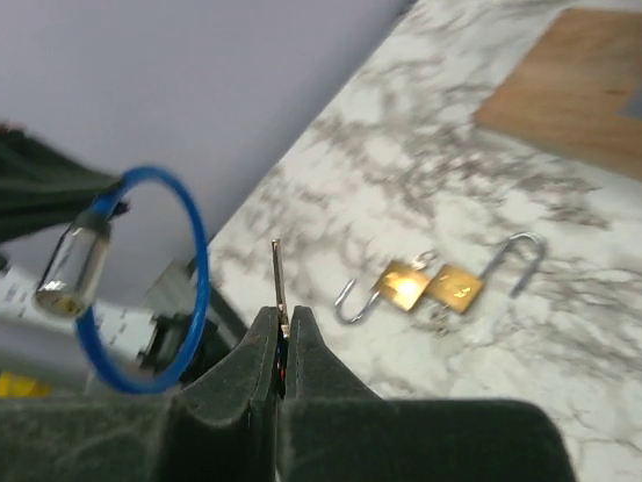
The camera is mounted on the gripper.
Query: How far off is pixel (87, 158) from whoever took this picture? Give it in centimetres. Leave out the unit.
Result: 72.3
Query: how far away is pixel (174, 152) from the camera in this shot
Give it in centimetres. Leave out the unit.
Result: 80.6
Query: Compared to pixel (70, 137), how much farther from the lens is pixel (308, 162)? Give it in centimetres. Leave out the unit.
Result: 14.2
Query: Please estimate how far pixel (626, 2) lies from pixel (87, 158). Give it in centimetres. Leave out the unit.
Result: 81.8
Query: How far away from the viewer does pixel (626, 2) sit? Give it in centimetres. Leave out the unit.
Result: 63.4
